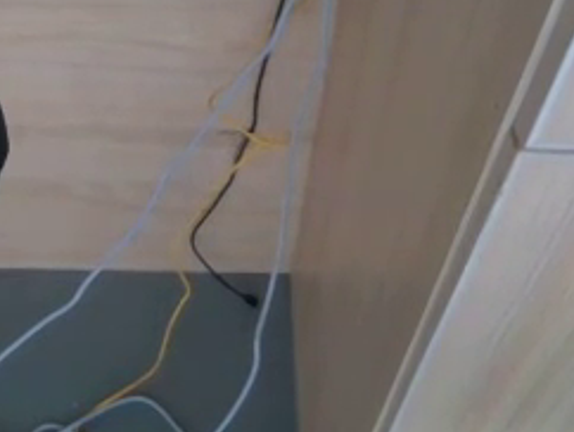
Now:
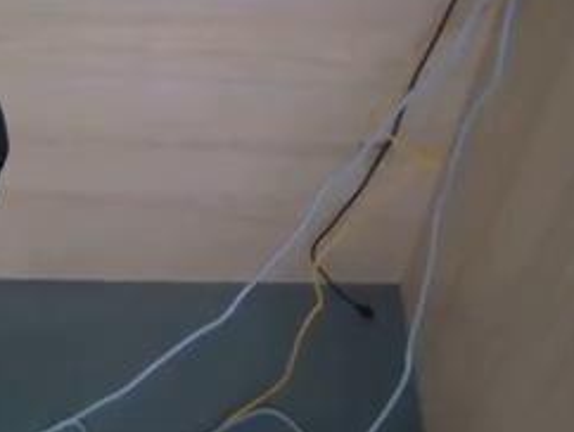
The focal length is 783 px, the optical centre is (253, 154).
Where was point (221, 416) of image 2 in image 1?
[91, 403]
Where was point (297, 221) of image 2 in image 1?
[172, 209]
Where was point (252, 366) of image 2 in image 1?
[127, 353]
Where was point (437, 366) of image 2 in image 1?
[303, 355]
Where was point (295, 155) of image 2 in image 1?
[157, 141]
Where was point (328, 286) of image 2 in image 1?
[206, 274]
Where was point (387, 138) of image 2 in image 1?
[249, 125]
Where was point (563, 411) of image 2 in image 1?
[358, 396]
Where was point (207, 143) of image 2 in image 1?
[66, 129]
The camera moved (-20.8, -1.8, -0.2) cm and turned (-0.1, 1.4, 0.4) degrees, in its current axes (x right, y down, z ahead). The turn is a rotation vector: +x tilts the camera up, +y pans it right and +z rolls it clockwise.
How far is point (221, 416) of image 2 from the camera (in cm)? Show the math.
Same point in image 1: (91, 403)
Lens distortion: small
Without the rotation = (91, 403) rotated by (0.1, -1.4, -0.4) degrees = (73, 404)
Parallax in x = 73 − 221 = -148 px
Pixels from centre = 73 − 253 = -180 px
Depth = (focal length × move right − pixels from centre × move ahead) ÷ parallax = (783 × (-20.8) − (-180) × (-0.2)) ÷ (-148) = (-16286.4 − 36) ÷ (-148) = -16322.4 ÷ (-148) = 110.3 cm
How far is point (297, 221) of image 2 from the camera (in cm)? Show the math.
Same point in image 1: (172, 209)
Lens distortion: small
Without the rotation = (172, 209) rotated by (0.1, -1.4, -0.4) degrees = (153, 208)
Parallax in x = 153 − 297 = -144 px
Pixels from centre = 153 − 253 = -100 px
Depth = (focal length × move right − pixels from centre × move ahead) ÷ parallax = (783 × (-20.8) − (-100) × (-0.2)) ÷ (-144) = (-16286.4 − 20) ÷ (-144) = -16306.4 ÷ (-144) = 113.2 cm
